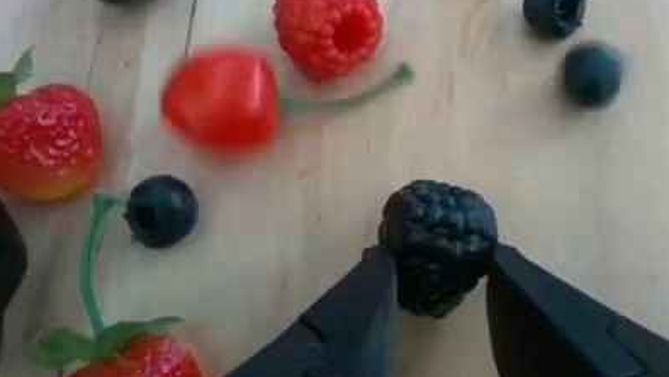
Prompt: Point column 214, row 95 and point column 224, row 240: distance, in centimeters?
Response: 3.1 centimeters

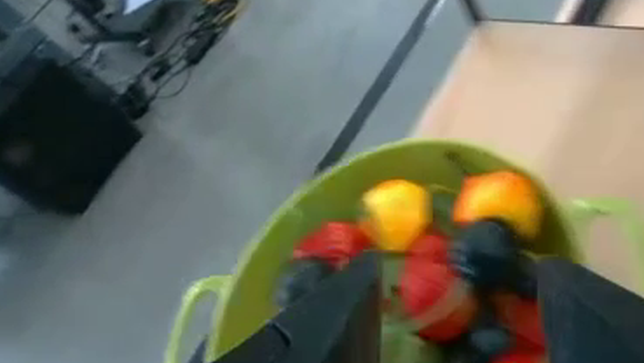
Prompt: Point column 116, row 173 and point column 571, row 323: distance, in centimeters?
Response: 270.2 centimeters

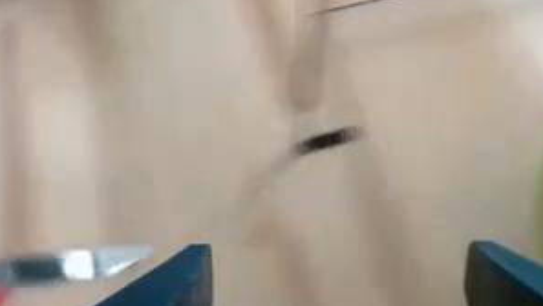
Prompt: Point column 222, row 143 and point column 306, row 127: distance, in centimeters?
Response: 6.5 centimeters

